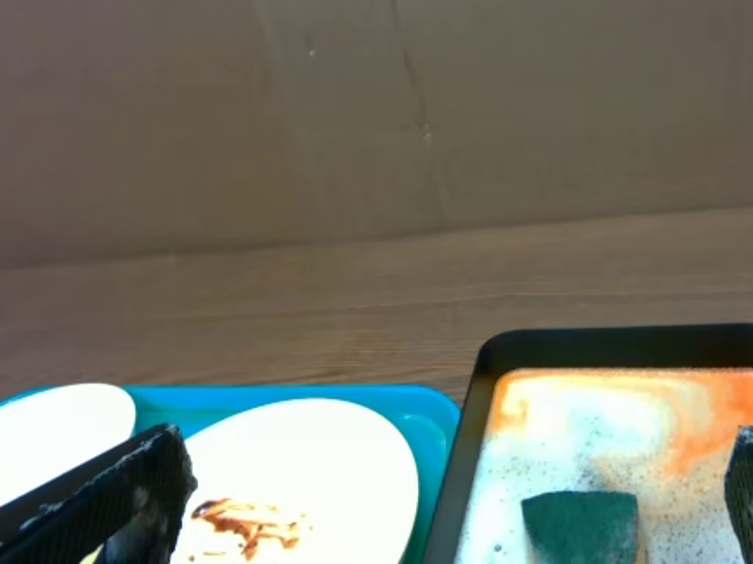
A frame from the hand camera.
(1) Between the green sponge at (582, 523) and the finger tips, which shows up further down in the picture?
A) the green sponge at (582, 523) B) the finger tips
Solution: A)
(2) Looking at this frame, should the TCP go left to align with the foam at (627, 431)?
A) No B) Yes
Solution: A)
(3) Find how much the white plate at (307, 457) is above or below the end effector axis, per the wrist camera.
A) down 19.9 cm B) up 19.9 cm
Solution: A)
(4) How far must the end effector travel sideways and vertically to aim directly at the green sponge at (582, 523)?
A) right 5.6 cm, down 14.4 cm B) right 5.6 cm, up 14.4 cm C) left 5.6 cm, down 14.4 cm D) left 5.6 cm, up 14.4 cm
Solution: A)
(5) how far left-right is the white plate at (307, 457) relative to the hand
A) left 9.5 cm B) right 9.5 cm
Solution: A)
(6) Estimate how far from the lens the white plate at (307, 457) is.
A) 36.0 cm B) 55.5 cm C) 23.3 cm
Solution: A)
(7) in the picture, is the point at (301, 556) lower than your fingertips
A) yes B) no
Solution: A)
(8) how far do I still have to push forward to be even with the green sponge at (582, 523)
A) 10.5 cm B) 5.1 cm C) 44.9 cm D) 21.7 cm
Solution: A)
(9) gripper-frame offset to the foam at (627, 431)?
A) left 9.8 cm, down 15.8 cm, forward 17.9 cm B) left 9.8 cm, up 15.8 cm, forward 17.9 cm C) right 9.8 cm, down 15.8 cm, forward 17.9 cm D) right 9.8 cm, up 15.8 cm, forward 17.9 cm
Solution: C)
